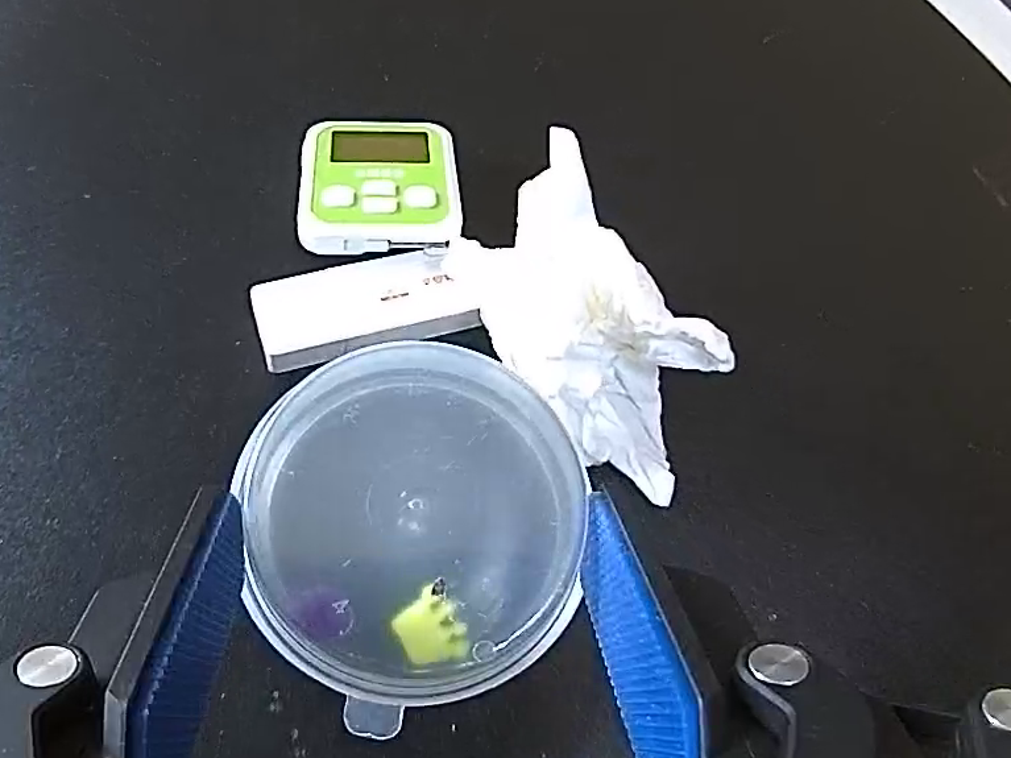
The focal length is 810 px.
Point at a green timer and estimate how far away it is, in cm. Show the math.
Pixel: (378, 182)
Edges: (299, 190), (457, 181)
Span in the image = sqrt((457 - 299)^2 + (190 - 181)^2) = 158 px
Actual span: about 4.0 cm
Depth = focal length * actual span / span in the image = 810 * 4.0 / 158 = 20.5 cm
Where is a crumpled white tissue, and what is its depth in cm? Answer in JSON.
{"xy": [603, 327], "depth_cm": 17.0}
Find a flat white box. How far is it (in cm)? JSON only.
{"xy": [359, 314], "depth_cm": 18.4}
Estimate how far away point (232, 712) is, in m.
0.145
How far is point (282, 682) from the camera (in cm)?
14.9
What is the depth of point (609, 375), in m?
0.174
